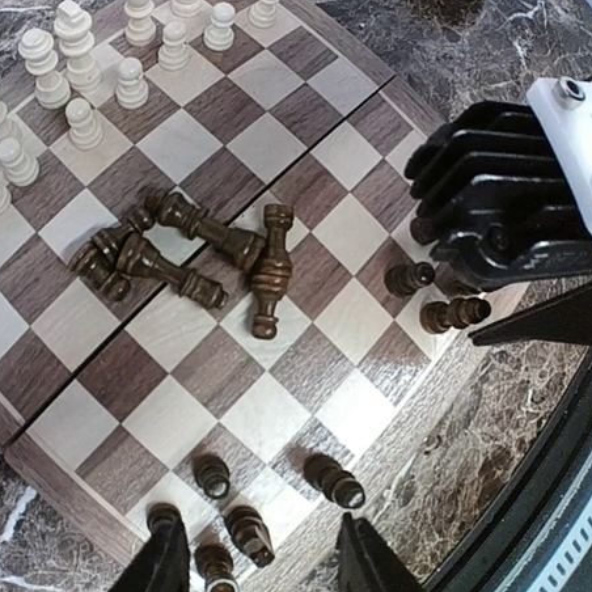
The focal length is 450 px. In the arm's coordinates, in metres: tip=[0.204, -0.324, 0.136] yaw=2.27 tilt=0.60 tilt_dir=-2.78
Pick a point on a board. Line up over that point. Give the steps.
Board: pixel (102, 396)
Where the gripper would land: (219, 470)
Offset right in the picture ~ -0.047 m
Offset up in the picture ~ 0.028 m
Picture right, in the arm's axes = (cos(yaw), sin(yaw)) = (cos(2.27), sin(2.27)) = (-0.644, 0.765)
Picture up, in the arm's axes = (-sin(yaw), cos(yaw)) = (-0.765, -0.644)
Move = offset right * picture right + offset up * picture up = -0.047 * (-0.644, 0.765) + 0.028 * (-0.765, -0.644) = (0.009, -0.054) m
Goal = tip + move = (0.204, -0.324) + (0.009, -0.054) = (0.213, -0.378) m
Length of the move = sqrt(0.009**2 + (-0.054)**2) = 0.055 m
Lined up before the move (within 0.02 m)? 0.055 >= 0.02, so no
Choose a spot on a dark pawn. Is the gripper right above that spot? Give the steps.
Dark pawn: pixel (324, 472)
Where the gripper would land: (219, 470)
Offset right in the picture ~ 0.045 m
Offset up in the picture ~ -0.005 m
Picture right, in the arm's axes = (cos(yaw), sin(yaw)) = (cos(2.27), sin(2.27)) = (-0.644, 0.765)
Picture up, in the arm's axes = (-sin(yaw), cos(yaw)) = (-0.765, -0.644)
Move = offset right * picture right + offset up * picture up = 0.045 * (-0.644, 0.765) + (-0.005) * (-0.765, -0.644) = (-0.025, 0.038) m
Goal = tip + move = (0.204, -0.324) + (-0.025, 0.038) = (0.179, -0.286) m
Length of the move = sqrt((-0.025)**2 + 0.038**2) = 0.045 m
Lined up (within 0.02 m)? 0.045 >= 0.02, so no
